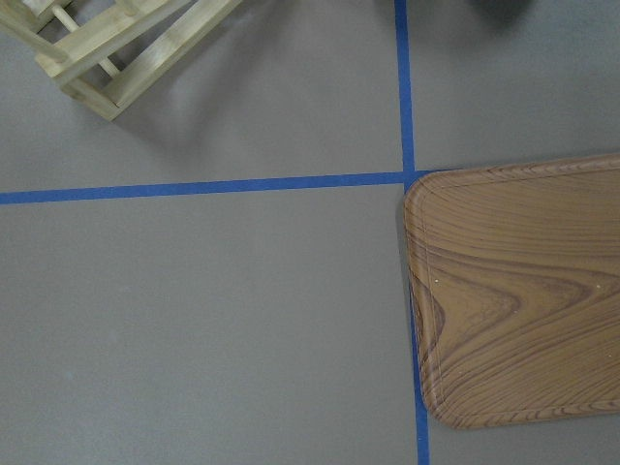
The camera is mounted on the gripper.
Prompt: does the spot at (191, 205) sit further than 0.3 m away from the lens
(Y/N)
Response: Y

Prompt: does the spot at (435, 131) sit further than 0.73 m away from the lens
(Y/N)
Response: N

Prompt: does the spot at (511, 429) sit further than 0.2 m away from the lens
(Y/N)
Response: Y

Prompt: does the spot at (127, 237) sit further than 0.2 m away from the lens
(Y/N)
Response: Y

Prompt: does the spot at (68, 422) sit further than 0.3 m away from the lens
(Y/N)
Response: Y

Prompt: does the spot at (585, 93) sit further than 0.2 m away from the lens
(Y/N)
Response: Y

Prompt: how far away is the spot at (435, 131) from the spot at (191, 205)
(Unit: m) Number only.
Response: 0.220

Prompt: Based on this photo, what's the distance between the spot at (511, 429) and the spot at (68, 422), in m? Number only.
Response: 0.383

